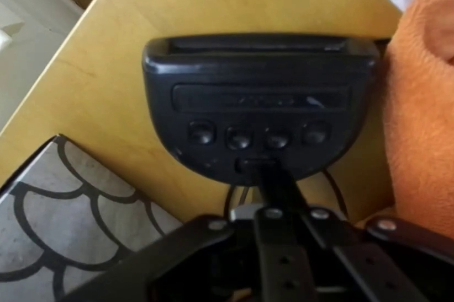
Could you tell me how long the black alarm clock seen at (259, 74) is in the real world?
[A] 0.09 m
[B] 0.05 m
A
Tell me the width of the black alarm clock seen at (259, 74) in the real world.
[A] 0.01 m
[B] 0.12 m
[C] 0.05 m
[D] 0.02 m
C
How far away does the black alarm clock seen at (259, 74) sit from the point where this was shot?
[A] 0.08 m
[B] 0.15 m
B
